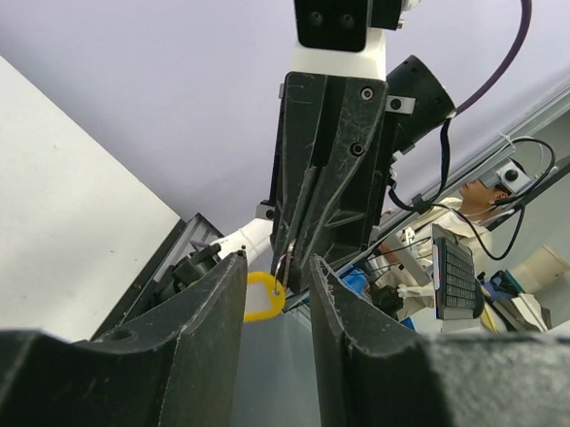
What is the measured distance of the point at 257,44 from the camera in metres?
0.714

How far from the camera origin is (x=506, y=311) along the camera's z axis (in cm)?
248.6

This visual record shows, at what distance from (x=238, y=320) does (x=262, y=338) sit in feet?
2.292

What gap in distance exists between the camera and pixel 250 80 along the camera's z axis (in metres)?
0.743

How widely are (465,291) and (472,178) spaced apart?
240 mm

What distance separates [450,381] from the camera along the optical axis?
31 millimetres

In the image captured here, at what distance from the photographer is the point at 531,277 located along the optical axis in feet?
8.581

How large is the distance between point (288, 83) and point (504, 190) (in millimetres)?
698

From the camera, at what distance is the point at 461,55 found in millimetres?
686

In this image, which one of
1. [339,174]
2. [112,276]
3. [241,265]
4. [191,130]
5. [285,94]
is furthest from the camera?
[191,130]

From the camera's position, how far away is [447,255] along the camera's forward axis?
2.236 feet

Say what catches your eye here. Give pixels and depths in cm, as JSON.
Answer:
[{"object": "yellow tag", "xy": [262, 297], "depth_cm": 16.2}]

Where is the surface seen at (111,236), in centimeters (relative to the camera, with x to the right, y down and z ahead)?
(-28.9, 3.8, 63.5)

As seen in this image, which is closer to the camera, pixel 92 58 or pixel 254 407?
pixel 254 407

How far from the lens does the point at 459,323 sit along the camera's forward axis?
2.461 ft

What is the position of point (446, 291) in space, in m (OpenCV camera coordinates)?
(0.282, 0.137, 0.662)

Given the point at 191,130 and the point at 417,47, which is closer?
the point at 417,47

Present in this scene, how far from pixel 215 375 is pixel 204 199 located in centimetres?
79.1
